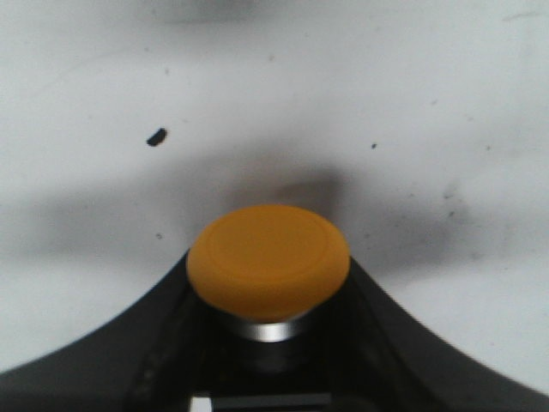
Q: Say which is nearer to the lens: the point at 491,351 or the point at 266,238.
A: The point at 266,238, I think.
Q: Say which is nearer to the lens: the point at 474,251 or the point at 517,62.
A: The point at 517,62, I think.
Q: Say which is nearer to the lens: the point at 244,315 or the point at 448,86.
A: The point at 244,315, I think.
Q: Tell me if the point at 91,63 is beyond 50 mm from the camera. Reply YES or NO.
A: YES
Q: How far is the point at 448,86 away from the point at 491,351? Answer in mm.
A: It comes to 102 mm.
Q: Please determine how far apart the point at 244,315 and the point at 91,63 are. Answer in mm.
A: 69 mm
